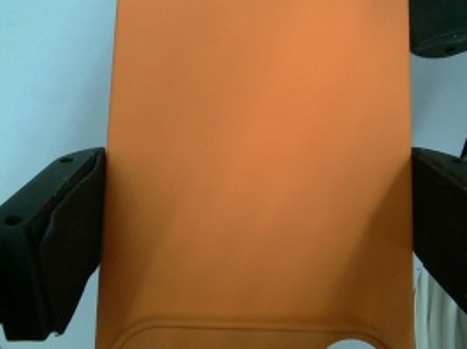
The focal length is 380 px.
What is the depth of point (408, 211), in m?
0.085
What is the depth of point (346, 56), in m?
0.089
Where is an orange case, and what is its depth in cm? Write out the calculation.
Pixel: (255, 270)
Edge pixels: (109, 170), (408, 170)
Apparent size = 408 − 109 = 299 px
True size ≈ 6.7 cm
Depth = focal length × true size / apparent size = 380 × 6.7 / 299 = 8.5 cm
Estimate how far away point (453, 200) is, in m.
0.073
